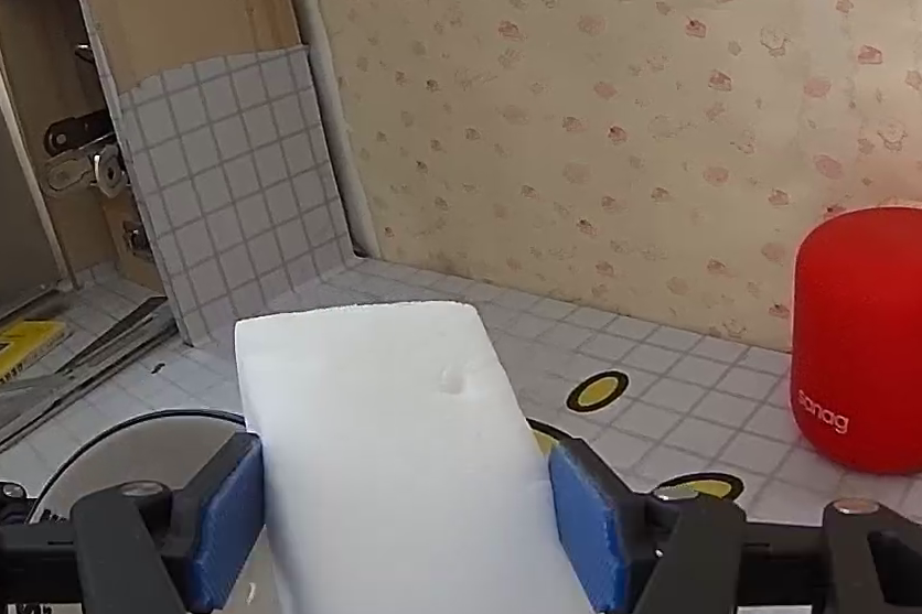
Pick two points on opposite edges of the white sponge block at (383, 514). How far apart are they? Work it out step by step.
True span ≈ 4.4 cm
Endpoints: (270, 536), (548, 483)
Apparent span = sqrt((548 - 270)^2 + (536 - 483)^2) = 283 px
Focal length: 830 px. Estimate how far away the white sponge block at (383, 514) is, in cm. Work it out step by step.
Depth = focal length * true span / apparent span = 830 * 4.4 / 283 = 12.9 cm
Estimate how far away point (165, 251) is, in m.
0.463
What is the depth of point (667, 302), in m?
0.389
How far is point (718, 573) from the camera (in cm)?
7.6
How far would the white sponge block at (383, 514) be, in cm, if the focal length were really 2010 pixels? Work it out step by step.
Depth = focal length * true span / apparent span = 2010 * 4.4 / 283 = 31.3 cm
